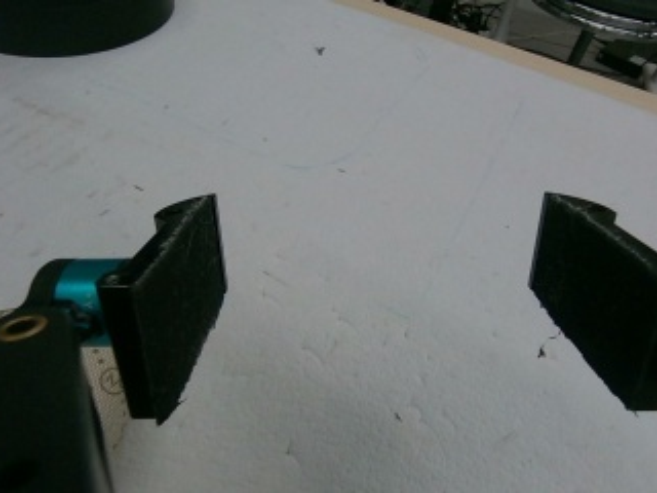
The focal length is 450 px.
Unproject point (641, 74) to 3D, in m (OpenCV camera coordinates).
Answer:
(1.194, -0.654, 1.652)

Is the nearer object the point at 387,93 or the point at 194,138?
the point at 194,138

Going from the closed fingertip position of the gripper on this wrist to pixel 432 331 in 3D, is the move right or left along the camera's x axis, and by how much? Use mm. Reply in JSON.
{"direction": "right", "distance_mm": 30}

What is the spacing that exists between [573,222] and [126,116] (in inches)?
9.73

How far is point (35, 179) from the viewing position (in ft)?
0.73

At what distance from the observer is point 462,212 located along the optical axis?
8.97 inches

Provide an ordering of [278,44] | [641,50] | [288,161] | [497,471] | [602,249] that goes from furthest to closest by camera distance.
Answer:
[641,50]
[278,44]
[288,161]
[497,471]
[602,249]

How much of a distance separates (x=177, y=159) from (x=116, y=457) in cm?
14.8

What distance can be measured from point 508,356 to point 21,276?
0.660 ft

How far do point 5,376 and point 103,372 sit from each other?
10.1 cm

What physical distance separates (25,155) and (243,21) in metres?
0.19

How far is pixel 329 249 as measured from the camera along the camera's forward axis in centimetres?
20.6

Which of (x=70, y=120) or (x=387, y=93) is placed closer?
(x=70, y=120)

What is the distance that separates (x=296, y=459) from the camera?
0.485 feet

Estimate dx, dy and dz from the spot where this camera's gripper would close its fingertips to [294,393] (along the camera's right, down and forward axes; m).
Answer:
(-0.024, 0.047, 0.050)

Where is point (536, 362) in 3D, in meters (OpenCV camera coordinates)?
(0.083, 0.046, 0.176)

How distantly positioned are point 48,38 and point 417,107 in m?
0.24

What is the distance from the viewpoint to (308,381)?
0.17m

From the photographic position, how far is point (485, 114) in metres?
0.29

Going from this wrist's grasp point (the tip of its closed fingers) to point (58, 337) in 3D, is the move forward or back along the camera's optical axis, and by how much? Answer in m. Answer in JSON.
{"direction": "back", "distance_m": 0.047}

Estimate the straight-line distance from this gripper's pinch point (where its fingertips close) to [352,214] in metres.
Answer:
0.11

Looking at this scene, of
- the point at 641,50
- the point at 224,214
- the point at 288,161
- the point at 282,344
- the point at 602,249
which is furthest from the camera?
the point at 641,50

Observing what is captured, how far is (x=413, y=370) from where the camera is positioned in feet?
0.56

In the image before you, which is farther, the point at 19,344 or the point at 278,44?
the point at 278,44

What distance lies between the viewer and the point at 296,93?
287mm

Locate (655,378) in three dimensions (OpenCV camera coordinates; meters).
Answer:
(0.058, 0.023, 0.077)

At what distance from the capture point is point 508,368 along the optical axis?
0.17m
